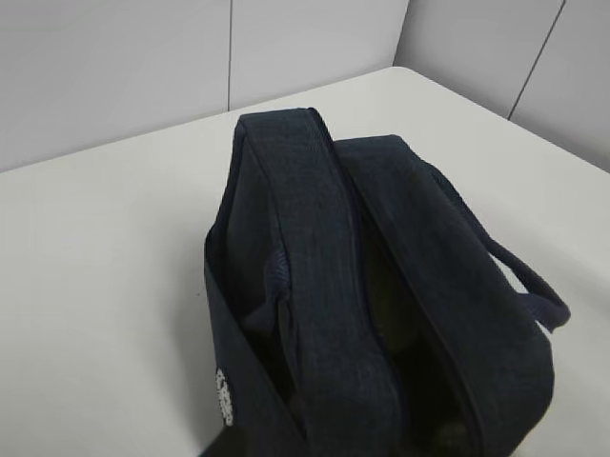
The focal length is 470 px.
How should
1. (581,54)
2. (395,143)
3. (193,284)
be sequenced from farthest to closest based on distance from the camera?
(581,54)
(193,284)
(395,143)

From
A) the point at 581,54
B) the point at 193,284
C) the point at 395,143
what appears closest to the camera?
the point at 395,143

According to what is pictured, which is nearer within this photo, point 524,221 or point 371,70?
point 524,221

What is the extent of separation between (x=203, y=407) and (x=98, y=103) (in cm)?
36.4

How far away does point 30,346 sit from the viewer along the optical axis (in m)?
0.372

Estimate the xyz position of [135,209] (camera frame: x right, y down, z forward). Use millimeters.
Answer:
(-176, -3, 488)

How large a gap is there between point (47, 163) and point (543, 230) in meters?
0.562

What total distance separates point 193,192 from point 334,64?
1.246 ft

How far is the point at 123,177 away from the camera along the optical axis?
1.710ft

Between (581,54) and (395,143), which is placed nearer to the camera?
(395,143)

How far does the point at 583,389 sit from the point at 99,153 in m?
0.542

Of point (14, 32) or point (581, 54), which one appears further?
point (581, 54)

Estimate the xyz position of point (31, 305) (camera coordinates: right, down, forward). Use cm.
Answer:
(-22.9, 7.7, 39.8)

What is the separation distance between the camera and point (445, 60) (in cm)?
82.1

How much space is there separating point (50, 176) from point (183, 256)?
187mm

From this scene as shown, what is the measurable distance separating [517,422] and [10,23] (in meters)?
0.513

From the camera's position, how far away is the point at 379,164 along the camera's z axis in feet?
0.907

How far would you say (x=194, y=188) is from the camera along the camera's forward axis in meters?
0.520

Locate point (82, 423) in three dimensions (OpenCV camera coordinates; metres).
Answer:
(-0.158, 0.149, 0.336)

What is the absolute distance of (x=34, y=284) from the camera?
1.352ft

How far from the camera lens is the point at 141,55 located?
0.543 metres

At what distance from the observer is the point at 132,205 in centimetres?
49.2

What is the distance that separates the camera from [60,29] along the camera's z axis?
474mm
